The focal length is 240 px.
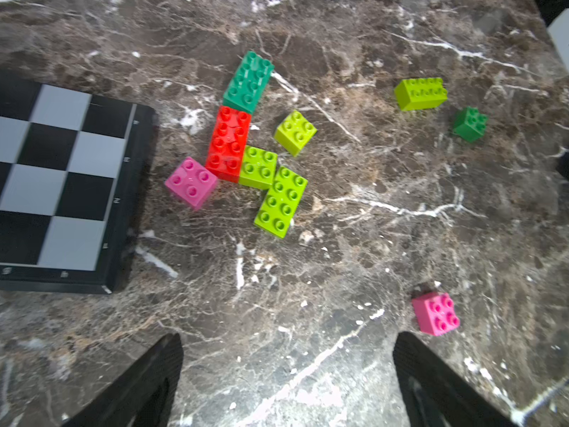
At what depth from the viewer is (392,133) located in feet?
1.01

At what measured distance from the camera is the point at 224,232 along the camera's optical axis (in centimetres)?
22.4

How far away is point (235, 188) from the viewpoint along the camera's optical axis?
236 millimetres

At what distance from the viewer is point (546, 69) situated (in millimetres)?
445

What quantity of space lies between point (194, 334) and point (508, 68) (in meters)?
0.61

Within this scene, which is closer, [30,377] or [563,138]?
[30,377]

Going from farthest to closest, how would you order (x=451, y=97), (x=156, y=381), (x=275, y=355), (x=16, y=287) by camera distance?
(x=451, y=97), (x=275, y=355), (x=16, y=287), (x=156, y=381)

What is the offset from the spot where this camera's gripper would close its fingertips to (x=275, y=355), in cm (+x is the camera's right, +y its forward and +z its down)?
(-0.8, 11.6, 6.8)

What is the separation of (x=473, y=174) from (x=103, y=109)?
43.3cm

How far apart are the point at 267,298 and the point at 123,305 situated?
0.12m

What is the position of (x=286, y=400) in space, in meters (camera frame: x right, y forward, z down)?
(0.001, 0.207, 0.149)

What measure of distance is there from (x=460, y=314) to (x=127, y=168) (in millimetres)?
361

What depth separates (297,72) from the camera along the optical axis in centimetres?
28.8

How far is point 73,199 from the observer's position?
171 mm

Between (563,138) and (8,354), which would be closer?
(8,354)

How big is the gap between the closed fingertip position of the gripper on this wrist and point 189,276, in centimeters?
13.8

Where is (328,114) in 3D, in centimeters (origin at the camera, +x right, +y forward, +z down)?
(5.3, 28.7, -11.3)

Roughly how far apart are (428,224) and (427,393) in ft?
0.83

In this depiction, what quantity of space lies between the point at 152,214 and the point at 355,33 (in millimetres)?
343

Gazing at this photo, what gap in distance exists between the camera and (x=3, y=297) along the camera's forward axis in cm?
17.2

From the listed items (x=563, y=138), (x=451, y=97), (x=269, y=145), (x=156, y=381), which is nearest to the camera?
(x=156, y=381)

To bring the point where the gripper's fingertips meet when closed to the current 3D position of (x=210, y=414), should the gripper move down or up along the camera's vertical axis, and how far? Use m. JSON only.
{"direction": "down", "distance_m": 0.099}

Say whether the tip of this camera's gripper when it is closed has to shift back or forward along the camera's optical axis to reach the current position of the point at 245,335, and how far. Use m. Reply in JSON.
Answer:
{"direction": "forward", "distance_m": 0.113}

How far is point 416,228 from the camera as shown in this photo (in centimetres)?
28.3

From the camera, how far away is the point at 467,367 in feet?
0.86

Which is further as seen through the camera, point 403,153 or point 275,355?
point 403,153

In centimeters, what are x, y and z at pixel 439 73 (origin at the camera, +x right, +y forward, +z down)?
(23.7, 36.0, -20.1)
